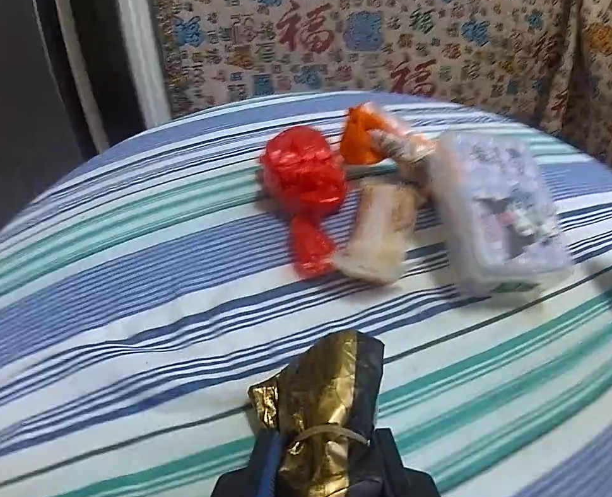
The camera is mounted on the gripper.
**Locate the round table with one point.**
<78, 304>

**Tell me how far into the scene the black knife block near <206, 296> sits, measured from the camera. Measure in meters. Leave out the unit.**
black knife block not found

